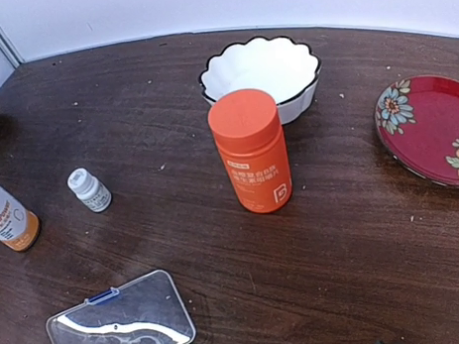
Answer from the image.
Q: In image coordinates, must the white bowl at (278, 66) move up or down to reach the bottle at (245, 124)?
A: Down.
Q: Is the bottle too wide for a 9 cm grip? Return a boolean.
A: False
